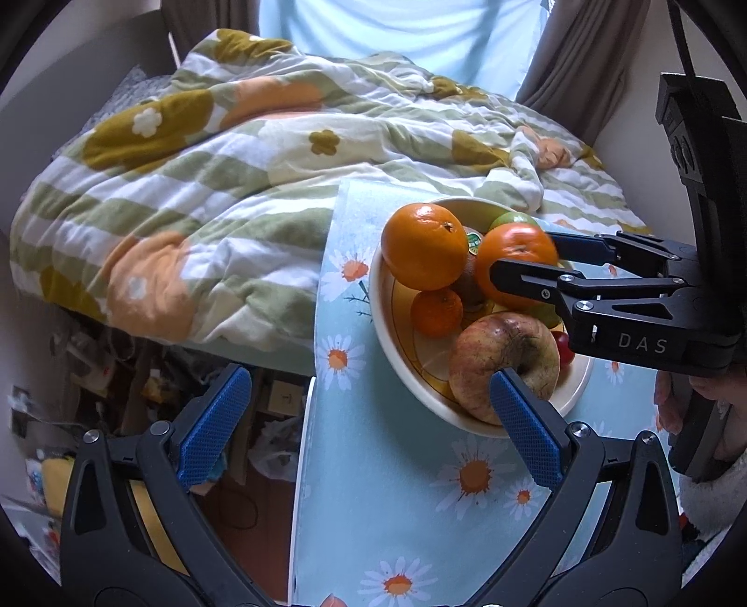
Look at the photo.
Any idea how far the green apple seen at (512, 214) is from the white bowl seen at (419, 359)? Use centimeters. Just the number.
14.6
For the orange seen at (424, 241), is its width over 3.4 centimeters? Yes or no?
yes
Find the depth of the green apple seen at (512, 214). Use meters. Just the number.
0.221
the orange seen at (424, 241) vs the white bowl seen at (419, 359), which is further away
white bowl
